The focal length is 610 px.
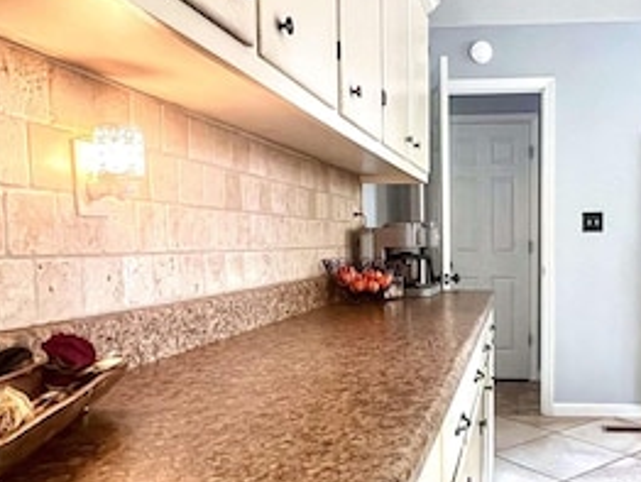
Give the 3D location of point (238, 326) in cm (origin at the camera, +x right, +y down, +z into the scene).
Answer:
(-17, 22, 160)

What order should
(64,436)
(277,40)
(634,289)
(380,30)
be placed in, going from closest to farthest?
(64,436), (277,40), (380,30), (634,289)

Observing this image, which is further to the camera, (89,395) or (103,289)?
(103,289)

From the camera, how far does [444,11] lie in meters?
3.47

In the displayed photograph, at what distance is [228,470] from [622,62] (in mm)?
3592

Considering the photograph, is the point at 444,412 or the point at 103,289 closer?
the point at 444,412

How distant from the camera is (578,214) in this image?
11.4 ft

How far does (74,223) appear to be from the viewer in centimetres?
114

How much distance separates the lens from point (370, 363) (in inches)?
44.1

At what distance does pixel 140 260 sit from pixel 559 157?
2.88 metres

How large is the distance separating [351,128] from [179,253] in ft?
1.68

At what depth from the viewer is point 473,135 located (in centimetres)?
454

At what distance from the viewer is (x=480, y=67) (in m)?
3.66

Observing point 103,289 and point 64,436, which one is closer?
point 64,436

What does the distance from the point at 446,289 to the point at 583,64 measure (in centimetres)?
171

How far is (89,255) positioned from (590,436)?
9.38ft

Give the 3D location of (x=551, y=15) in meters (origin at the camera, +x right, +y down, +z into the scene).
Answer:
(1.36, -1.30, 3.39)

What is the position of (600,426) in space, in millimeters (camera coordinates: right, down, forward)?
(1639, 1090, 3195)

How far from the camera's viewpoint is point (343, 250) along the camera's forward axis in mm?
2539

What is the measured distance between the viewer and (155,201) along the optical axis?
53.1 inches

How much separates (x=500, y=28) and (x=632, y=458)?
2584 mm

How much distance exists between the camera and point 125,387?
106 centimetres

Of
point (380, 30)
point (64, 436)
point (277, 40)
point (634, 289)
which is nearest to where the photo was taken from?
point (64, 436)
